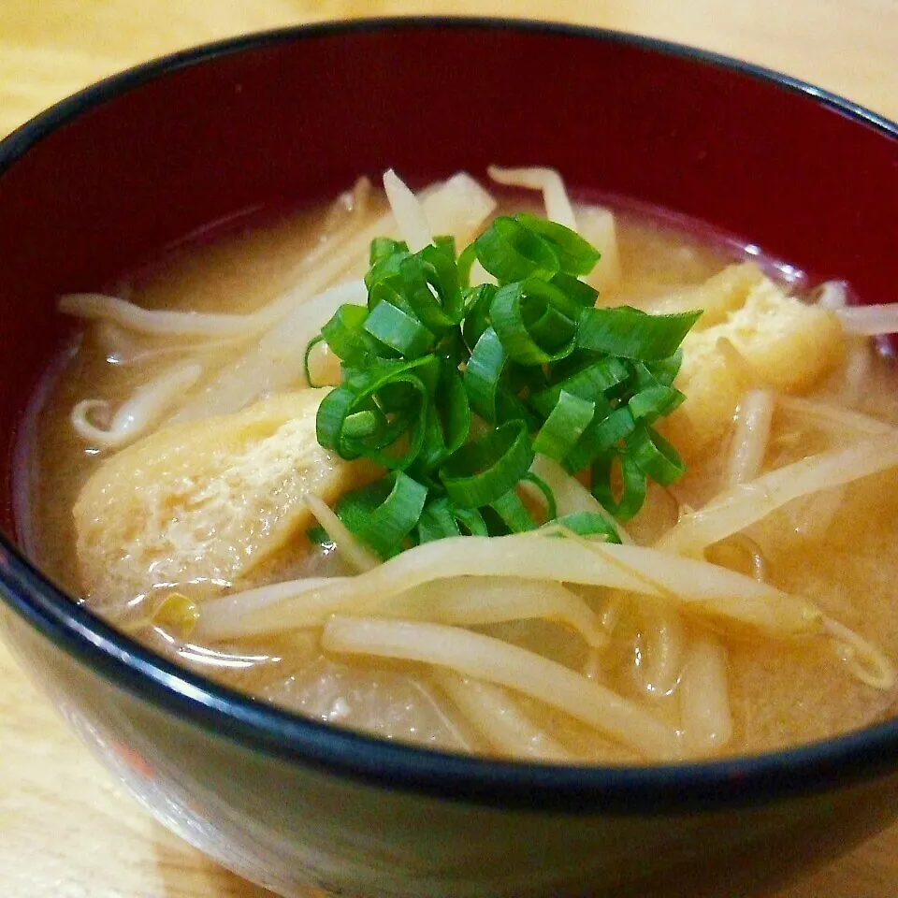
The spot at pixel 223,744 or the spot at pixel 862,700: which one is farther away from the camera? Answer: the spot at pixel 862,700
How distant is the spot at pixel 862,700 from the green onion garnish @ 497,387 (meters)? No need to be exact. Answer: 0.05 m
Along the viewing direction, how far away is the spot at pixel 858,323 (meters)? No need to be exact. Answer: 0.21 m
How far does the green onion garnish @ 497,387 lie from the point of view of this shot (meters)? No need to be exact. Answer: 0.17 m
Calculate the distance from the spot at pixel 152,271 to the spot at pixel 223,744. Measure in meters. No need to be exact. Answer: 0.11 m
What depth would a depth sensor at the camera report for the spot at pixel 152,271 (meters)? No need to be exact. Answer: 0.22 m
